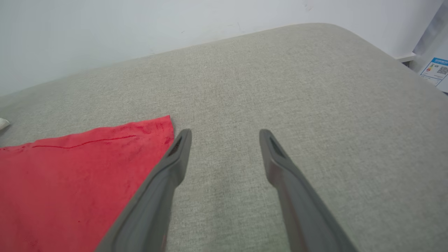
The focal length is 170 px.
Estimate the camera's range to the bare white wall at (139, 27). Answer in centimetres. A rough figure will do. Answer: The depth is 47 centimetres.
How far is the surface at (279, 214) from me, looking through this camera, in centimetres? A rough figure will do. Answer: The camera is 13 centimetres from the surface at (279, 214).
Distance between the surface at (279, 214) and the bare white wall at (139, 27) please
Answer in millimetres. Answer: About 555 millimetres, straight-line.
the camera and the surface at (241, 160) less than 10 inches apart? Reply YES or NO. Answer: YES
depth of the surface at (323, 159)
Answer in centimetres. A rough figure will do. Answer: Around 15 centimetres.
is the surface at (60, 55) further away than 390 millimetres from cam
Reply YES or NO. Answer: YES
